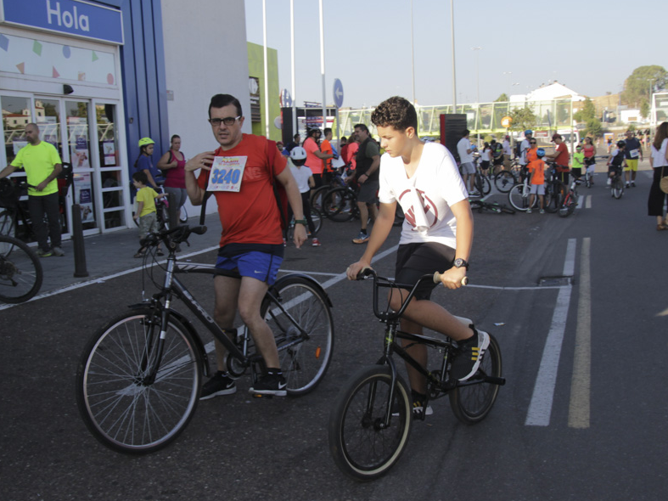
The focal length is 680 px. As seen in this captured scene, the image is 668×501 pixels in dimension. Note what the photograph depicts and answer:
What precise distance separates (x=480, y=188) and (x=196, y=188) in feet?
57.6

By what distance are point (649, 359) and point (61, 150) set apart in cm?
1012

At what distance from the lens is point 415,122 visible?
3.50m

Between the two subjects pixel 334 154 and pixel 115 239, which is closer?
pixel 115 239

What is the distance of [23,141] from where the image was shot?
434 inches

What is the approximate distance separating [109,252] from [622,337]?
7.59 meters

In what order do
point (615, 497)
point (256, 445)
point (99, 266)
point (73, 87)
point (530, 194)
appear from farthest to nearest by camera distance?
point (530, 194) → point (73, 87) → point (99, 266) → point (256, 445) → point (615, 497)

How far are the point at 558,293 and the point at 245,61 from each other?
1264 centimetres

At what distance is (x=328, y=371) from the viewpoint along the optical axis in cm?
501

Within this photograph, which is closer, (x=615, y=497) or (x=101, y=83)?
(x=615, y=497)

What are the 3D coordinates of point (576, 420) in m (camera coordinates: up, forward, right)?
(-1.02, 4.05, 1.45)

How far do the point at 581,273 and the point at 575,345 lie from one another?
337 cm

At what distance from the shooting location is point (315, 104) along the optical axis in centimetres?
5310

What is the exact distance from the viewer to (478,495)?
320cm

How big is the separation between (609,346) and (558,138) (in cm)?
1344

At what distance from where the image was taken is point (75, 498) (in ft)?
10.5

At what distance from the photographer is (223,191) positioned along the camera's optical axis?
13.7ft

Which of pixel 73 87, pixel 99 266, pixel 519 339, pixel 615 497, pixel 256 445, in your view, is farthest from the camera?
pixel 73 87

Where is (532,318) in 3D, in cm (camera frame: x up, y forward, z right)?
(-65, 652, 191)

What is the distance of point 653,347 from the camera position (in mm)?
5421

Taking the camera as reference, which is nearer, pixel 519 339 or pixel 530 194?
pixel 519 339

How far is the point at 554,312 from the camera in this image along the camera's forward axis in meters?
6.71

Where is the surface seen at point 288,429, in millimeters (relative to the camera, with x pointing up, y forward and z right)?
(-1051, 3980, -269)
